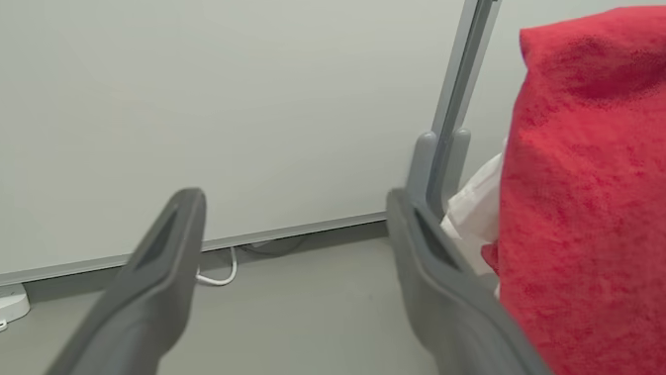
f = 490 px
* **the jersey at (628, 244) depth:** 18.1 centimeters.
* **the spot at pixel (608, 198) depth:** 18.2 centimeters.
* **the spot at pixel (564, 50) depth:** 18.1 centimeters.
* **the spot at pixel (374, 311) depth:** 81.0 centimeters.
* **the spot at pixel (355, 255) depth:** 92.3 centimeters.
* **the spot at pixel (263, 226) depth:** 81.2 centimeters.
